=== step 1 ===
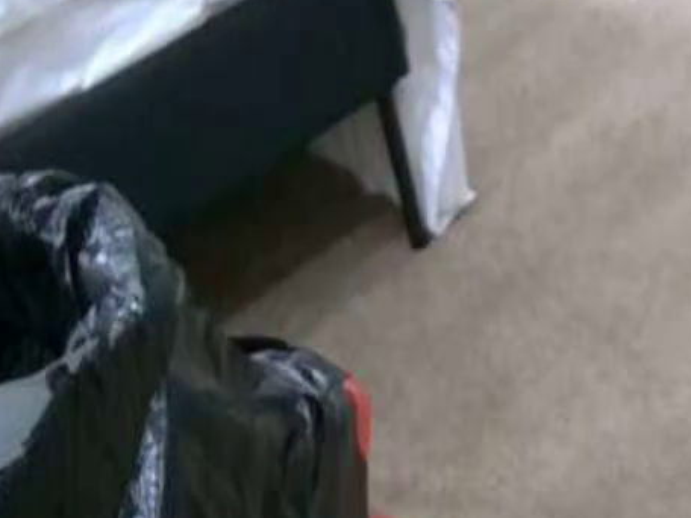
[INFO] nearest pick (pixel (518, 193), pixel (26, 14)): pixel (26, 14)
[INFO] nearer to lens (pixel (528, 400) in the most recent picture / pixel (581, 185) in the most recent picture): pixel (528, 400) in the most recent picture
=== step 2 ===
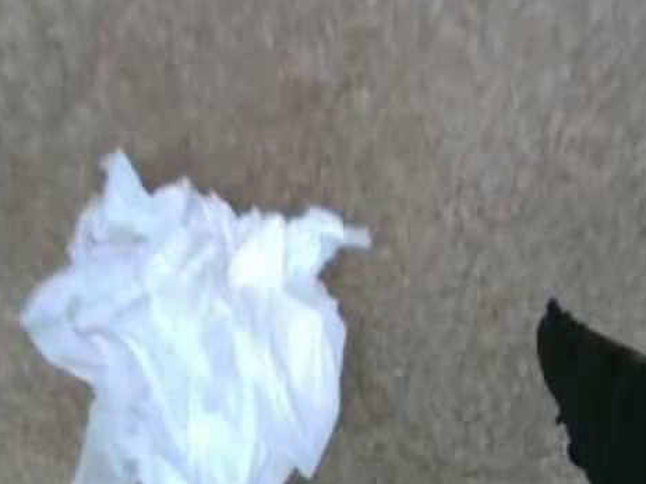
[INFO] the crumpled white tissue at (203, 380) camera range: 4.5 in
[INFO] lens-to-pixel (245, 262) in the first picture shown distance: 47.6 in
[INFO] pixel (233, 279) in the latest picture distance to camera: 5.0 in
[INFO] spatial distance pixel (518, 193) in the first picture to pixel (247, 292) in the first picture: 16.6 in
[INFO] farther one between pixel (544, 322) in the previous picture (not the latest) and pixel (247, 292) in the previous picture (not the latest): pixel (247, 292) in the previous picture (not the latest)
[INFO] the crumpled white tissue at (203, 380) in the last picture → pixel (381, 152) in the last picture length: 2.2 in
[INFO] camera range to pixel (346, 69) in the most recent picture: 5.9 in
